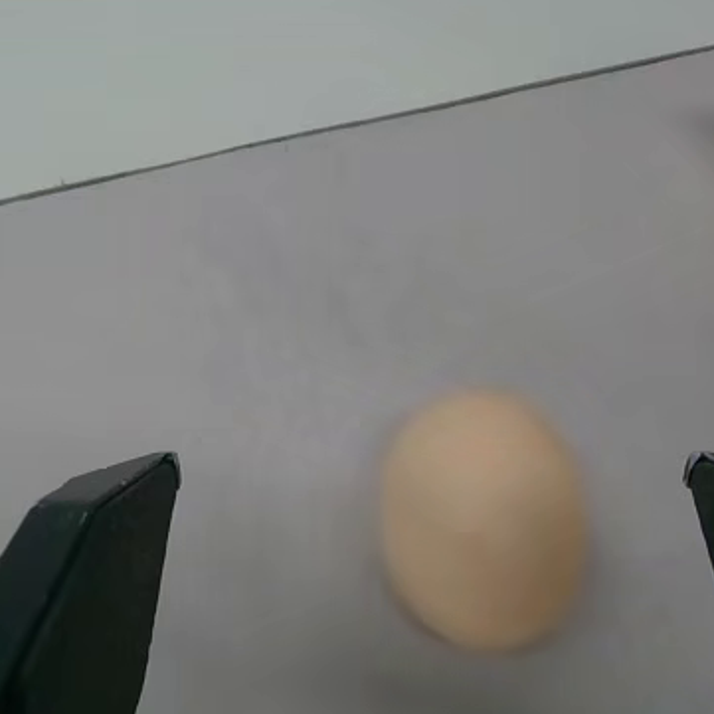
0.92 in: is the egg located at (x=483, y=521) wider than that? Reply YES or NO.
YES
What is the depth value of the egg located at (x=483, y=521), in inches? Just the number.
5.6
